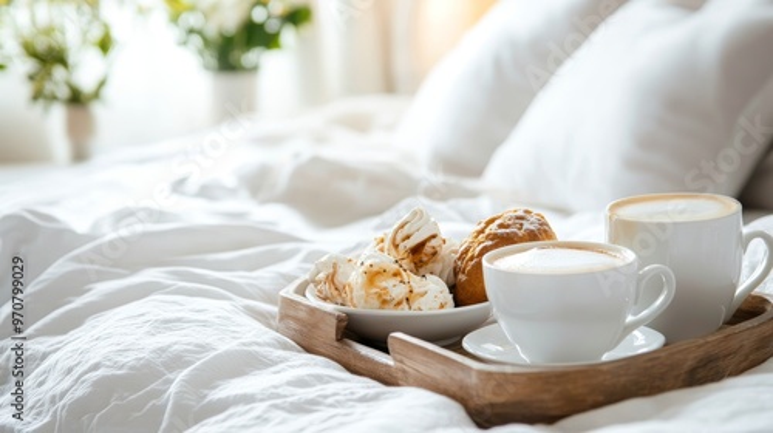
the white saucer overall length	14.8 cm
the white coffee cup @ <569, 297>_width	8.4 cm
the coffee cup handle @ <656, 303> end-to-end length	6.2 cm
longest side of the cappuccino foam @ <560, 260>	9.4 cm
greater camera distance (the white vase @ <79, 130>, the coffee cup handle @ <656, 303>)	the white vase
